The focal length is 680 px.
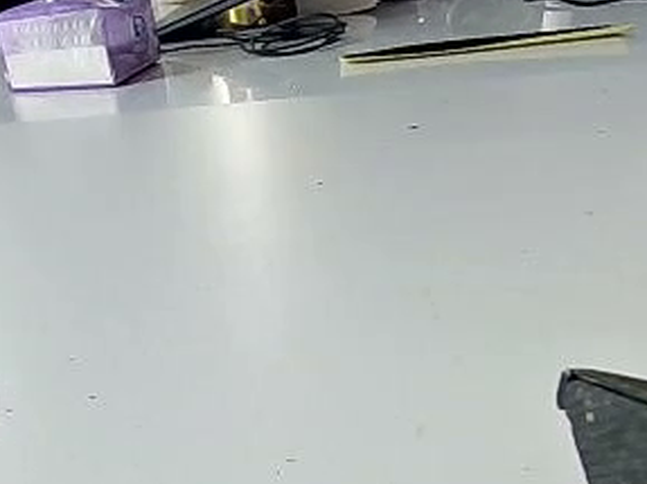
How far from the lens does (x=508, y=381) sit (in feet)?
0.652

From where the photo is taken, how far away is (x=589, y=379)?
94mm

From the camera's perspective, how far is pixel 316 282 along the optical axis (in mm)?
263

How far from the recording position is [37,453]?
0.172 metres

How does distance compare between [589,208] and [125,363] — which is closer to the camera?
[125,363]

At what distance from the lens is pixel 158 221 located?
1.087 ft

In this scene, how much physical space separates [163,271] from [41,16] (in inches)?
18.60

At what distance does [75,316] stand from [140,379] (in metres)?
0.057

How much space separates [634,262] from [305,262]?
0.399ft

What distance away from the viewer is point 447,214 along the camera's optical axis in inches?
12.57

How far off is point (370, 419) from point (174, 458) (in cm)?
5.4

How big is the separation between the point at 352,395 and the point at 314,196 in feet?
0.550

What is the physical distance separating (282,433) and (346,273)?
99 mm

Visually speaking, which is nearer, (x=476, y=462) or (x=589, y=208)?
(x=476, y=462)

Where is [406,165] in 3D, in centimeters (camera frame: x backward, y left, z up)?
(-38.3, -4.4, 4.0)

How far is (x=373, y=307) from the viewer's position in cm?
24.3

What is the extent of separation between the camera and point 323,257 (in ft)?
0.927

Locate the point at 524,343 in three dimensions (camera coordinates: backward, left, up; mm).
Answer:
(-217, -62, -32)

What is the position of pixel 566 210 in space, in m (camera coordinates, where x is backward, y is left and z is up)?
(-0.314, -0.104, 0.012)

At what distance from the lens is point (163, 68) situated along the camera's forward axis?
2.481 feet
